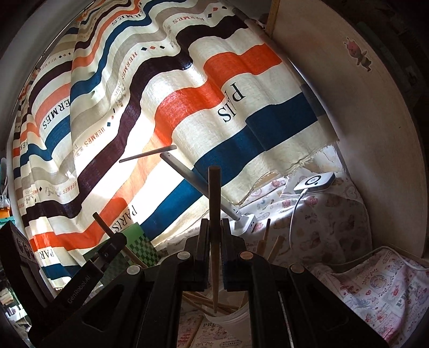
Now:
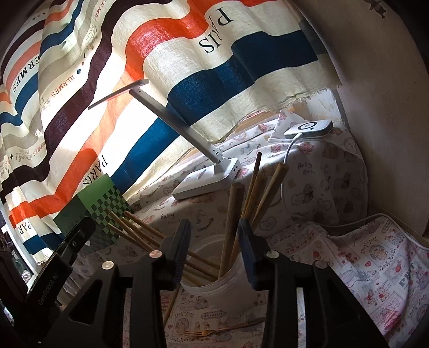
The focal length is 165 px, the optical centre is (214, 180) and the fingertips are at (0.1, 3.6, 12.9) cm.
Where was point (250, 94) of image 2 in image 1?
[262, 159]
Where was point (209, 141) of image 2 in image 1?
[229, 202]
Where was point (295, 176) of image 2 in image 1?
[303, 226]
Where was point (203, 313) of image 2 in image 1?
[221, 342]
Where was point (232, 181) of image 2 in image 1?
[250, 234]
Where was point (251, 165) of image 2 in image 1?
[265, 219]
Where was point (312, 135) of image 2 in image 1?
[316, 189]
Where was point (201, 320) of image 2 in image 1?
[219, 347]
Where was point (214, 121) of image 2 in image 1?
[233, 188]
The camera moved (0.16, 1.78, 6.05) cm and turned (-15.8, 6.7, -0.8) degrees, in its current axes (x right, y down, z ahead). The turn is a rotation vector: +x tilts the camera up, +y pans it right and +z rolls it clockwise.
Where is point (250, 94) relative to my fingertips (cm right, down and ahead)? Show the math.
Same point in image 1: (262, 159)
Lens distortion: too large to triangulate
Depth ~ 26.3 cm
Right of the camera ~ 6.4 cm
Down from the camera ~ -15.4 cm
From the fingertips = (right, down, depth) - fingertips = (6.4, -15.4, 26.3) - (0.1, 3.6, 12.9) = (6.3, -19.0, 13.4) cm
Between the fingers? no
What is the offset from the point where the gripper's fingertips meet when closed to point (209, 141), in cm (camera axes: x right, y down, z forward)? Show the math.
Same point in image 1: (229, 202)
Lens distortion: too large to triangulate
Depth ~ 27.0 cm
Right of the camera = (x - centre x) * depth / focal length = (209 - 214) * 27.0 / 165 = -0.8 cm
Down from the camera = (y - centre y) * depth / focal length = (141 - 180) * 27.0 / 165 = -6.4 cm
From the fingertips = (right, down, depth) - fingertips = (-0.8, -6.4, 27.0) - (0.1, 3.6, 12.9) = (-0.9, -10.0, 14.1) cm
Between the fingers? no
